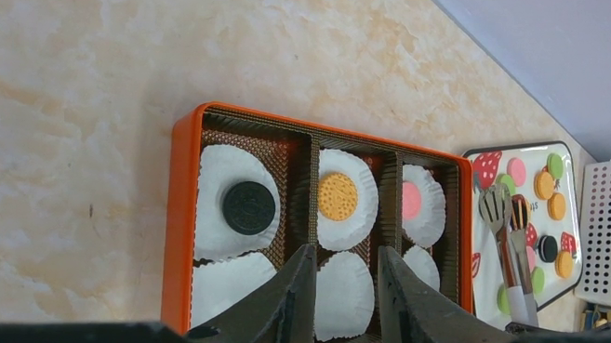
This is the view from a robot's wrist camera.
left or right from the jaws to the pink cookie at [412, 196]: right
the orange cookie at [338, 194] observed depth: 40.1 centimeters
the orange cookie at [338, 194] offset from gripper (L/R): left by 0.8 centimeters
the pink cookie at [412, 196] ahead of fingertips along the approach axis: 22.9 centimeters
